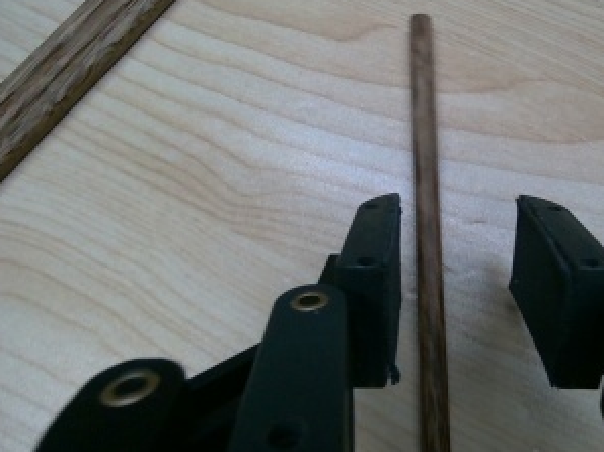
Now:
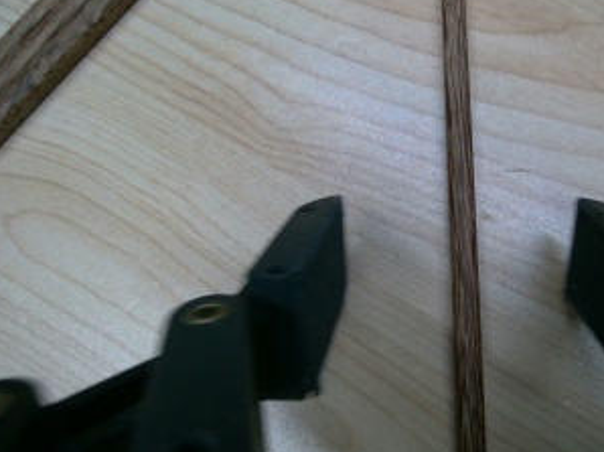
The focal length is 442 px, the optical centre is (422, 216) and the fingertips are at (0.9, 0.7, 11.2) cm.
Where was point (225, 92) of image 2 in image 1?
[188, 161]
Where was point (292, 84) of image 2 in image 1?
[254, 150]
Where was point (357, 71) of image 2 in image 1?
[317, 136]
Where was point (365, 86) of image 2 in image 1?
[325, 149]
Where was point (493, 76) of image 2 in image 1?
[446, 132]
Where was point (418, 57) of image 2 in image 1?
[374, 119]
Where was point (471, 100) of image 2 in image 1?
[436, 156]
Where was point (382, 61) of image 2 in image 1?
[339, 125]
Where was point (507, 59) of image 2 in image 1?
[459, 116]
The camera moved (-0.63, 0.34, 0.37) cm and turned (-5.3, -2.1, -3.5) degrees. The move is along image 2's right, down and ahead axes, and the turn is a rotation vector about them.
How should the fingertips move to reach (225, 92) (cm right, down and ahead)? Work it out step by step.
In image 1: (188, 161)
Lens distortion: small
With the camera's turn undone = (188, 161) rotated by (5.3, 2.1, 3.5) degrees = (210, 107)
Shift in x = 210 − 225 = -15 px
Pixels from centre = 210 − 422 = -212 px
Depth = (focal length × move right − pixels from centre × move ahead) ÷ shift = (442 × (-0.63) − (-212) × 0.37) ÷ (-15) = (-278.46 − (-78.44)) ÷ (-15) = -200.02 ÷ (-15) = 13.3 cm
Right of the camera = (x − centre x) × depth ÷ focal length = (225 − 422) × 13.3 ÷ 442 = -5.9 cm
Down from the camera = (y − centre y) × depth ÷ focal length = (92 − 216) × 13.3 ÷ 442 = -3.7 cm
Offset = (right, down, depth) − fingertips = (-5.9, -3.7, 13.3) − (0.9, 0.7, 11.2) = (-6.8, -4.4, 2.1) cm
Between the fingers? no
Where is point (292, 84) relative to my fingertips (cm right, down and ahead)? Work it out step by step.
In image 1: (254, 150)
Lens distortion: small
With the camera's turn undone = (254, 150) rotated by (5.3, 2.1, 3.5) degrees = (275, 99)
Shift in x = 275 − 292 = -17 px
Pixels from centre = 275 − 422 = -147 px
Depth = (focal length × move right − pixels from centre × move ahead) ÷ shift = (442 × (-0.63) − (-147) × 0.37) ÷ (-17) = (-278.46 − (-54.39)) ÷ (-17) = -224.07 ÷ (-17) = 13.2 cm
Right of the camera = (x − centre x) × depth ÷ focal length = (292 − 422) × 13.2 ÷ 442 = -3.9 cm
Down from the camera = (y − centre y) × depth ÷ focal length = (84 − 216) × 13.2 ÷ 442 = -3.9 cm
Offset = (right, down, depth) − fingertips = (-3.9, -3.9, 13.2) − (0.9, 0.7, 11.2) = (-4.8, -4.6, 2.0) cm
Between the fingers? no
